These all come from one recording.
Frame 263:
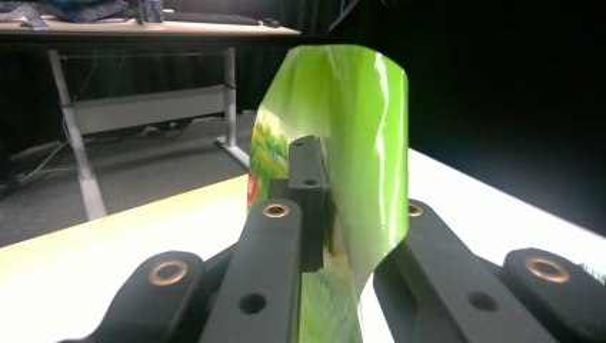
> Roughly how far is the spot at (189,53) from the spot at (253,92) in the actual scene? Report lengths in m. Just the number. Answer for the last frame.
0.592
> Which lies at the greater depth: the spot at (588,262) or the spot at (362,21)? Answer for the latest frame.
spot at (362,21)
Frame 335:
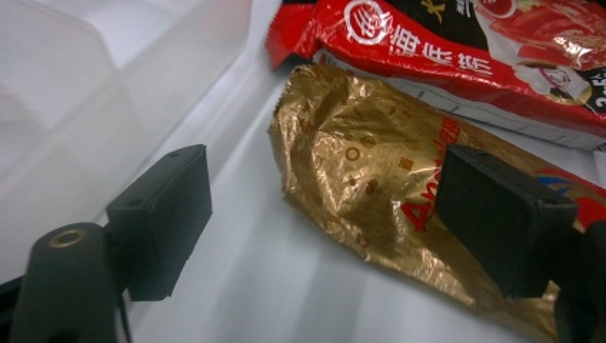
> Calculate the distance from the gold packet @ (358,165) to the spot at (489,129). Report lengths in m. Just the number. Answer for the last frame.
0.109
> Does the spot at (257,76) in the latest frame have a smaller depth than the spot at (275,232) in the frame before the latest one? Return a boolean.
false
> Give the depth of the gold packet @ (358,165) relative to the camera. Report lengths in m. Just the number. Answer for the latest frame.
0.129
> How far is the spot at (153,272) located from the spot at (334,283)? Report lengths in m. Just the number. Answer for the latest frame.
0.078
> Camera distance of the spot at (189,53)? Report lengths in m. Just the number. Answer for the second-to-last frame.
1.881
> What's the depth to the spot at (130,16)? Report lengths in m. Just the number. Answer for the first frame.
1.130
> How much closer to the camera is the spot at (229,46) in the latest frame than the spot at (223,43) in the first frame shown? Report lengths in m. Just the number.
0.875
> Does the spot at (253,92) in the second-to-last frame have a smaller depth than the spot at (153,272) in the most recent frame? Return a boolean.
false
